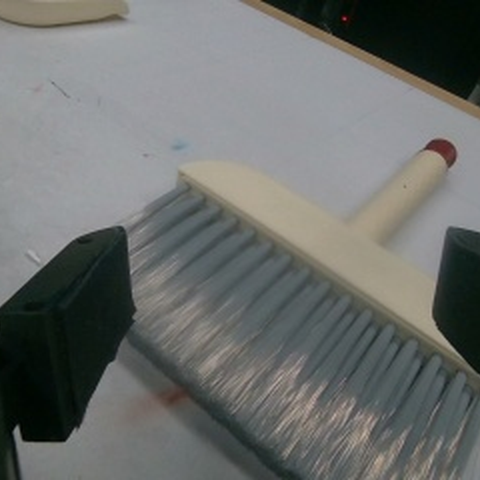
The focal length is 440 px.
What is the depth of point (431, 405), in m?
0.148
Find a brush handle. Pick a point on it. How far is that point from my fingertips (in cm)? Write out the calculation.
Where the fingertips would meet: pixel (283, 273), depth ≈ 11.2 cm
Brush handle: pixel (405, 193), depth ≈ 24.2 cm
Forward = object depth - fingertip depth = 24.2 - 11.2 = 13.0 cm
Right of the fingertips ≈ 7.9 cm
Down from the fingertips ≈ -3.5 cm
Straight-line distance = √(forward² + right² + down²) = √(13.0² + 7.9² + (-3.5)²) = 15.6 cm
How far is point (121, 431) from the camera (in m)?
0.134
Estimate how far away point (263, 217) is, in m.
0.185
